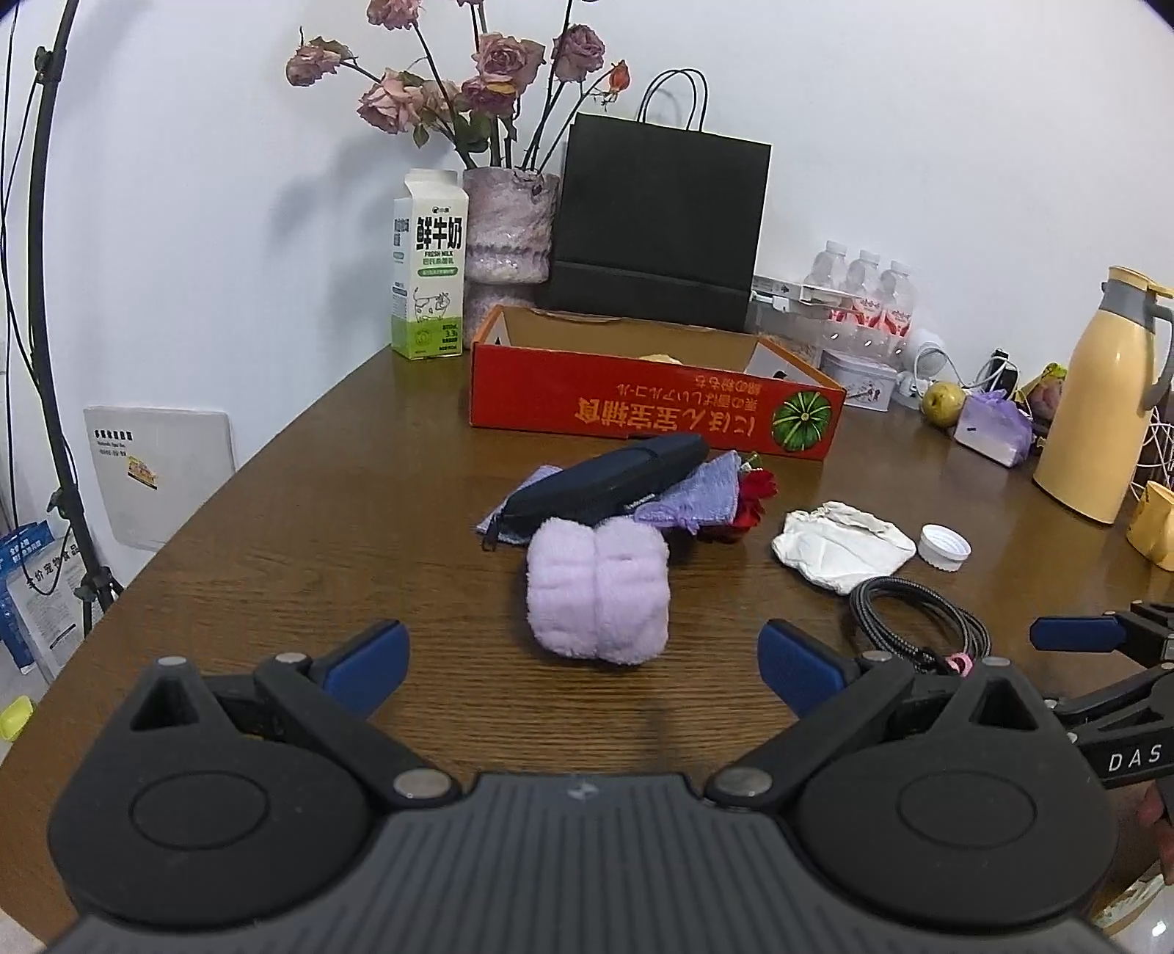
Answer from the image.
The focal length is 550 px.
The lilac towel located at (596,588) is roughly 5.4 centimetres across.
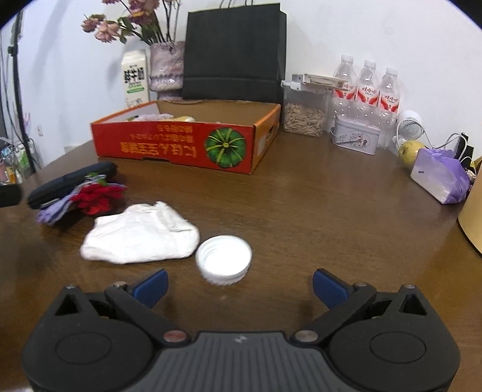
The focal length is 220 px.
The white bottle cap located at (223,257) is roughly 4.1 centimetres across.
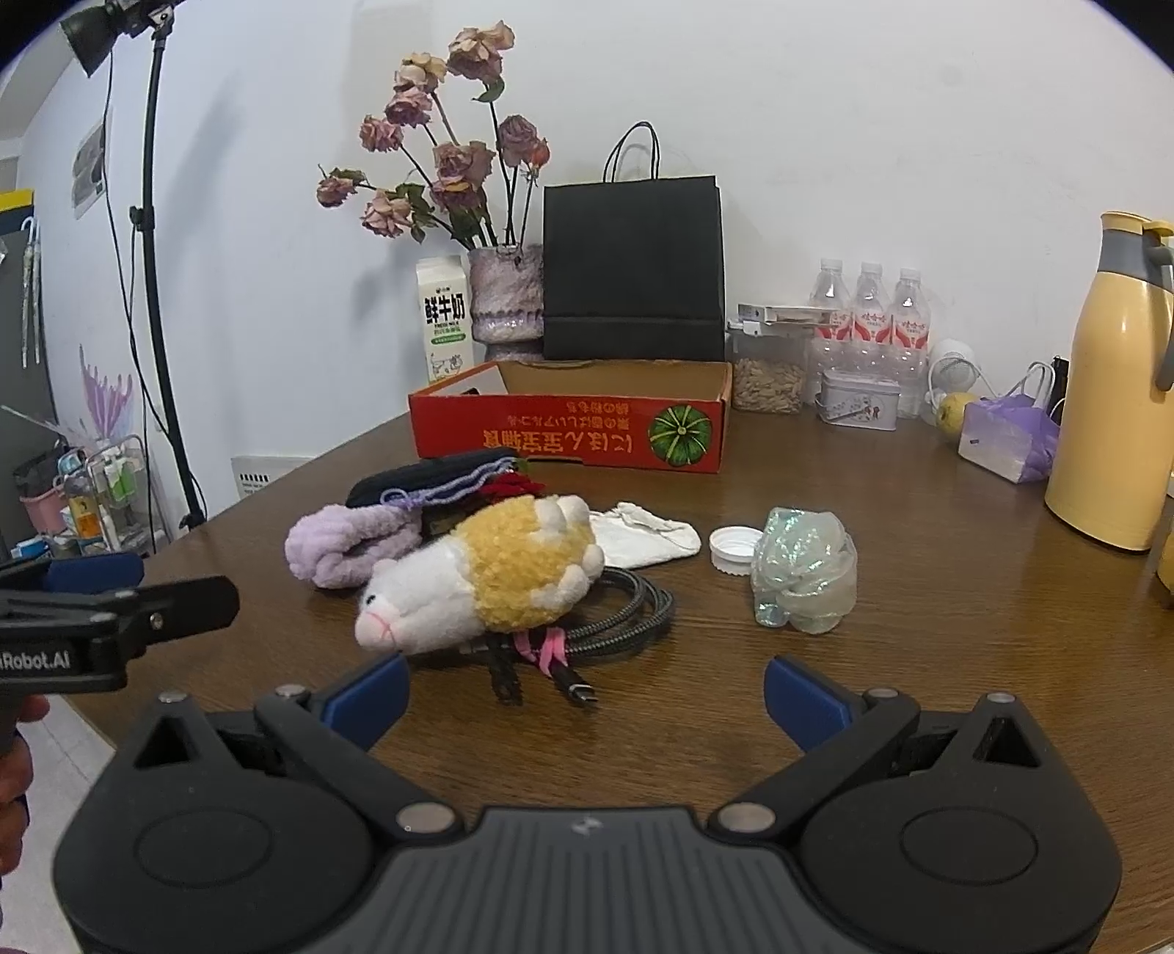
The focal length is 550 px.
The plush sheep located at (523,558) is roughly 4.9 centimetres across.
